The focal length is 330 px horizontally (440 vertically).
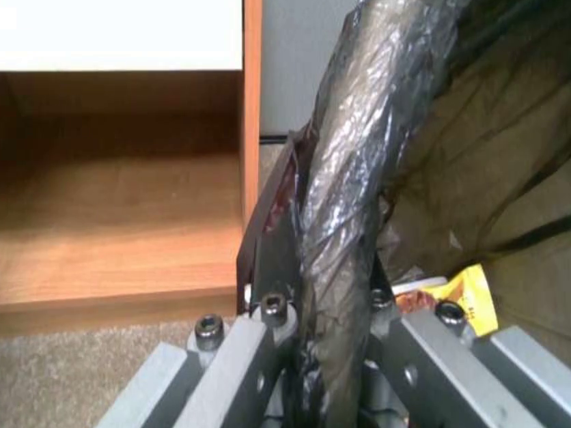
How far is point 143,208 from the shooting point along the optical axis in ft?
1.535

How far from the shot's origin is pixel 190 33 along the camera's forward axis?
0.627ft

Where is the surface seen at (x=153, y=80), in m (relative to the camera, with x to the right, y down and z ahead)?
(-0.224, -0.169, 0.565)

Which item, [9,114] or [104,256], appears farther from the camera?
[9,114]

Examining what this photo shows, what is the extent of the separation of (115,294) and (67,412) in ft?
0.362

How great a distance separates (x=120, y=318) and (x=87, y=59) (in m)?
0.306

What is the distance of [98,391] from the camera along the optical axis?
391 millimetres

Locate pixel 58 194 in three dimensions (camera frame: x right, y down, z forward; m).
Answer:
(-0.320, -0.020, 0.467)

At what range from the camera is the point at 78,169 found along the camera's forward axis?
0.499 meters

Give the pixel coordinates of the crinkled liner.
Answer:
(344, 190)

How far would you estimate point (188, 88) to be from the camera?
58.1 cm

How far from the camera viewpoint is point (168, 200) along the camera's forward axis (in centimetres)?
48.3

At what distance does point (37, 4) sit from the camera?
17.3 cm

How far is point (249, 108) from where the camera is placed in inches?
10.48

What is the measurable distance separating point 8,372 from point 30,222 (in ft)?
0.461

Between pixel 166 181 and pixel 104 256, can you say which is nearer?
pixel 104 256

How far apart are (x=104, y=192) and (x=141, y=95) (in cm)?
16.4
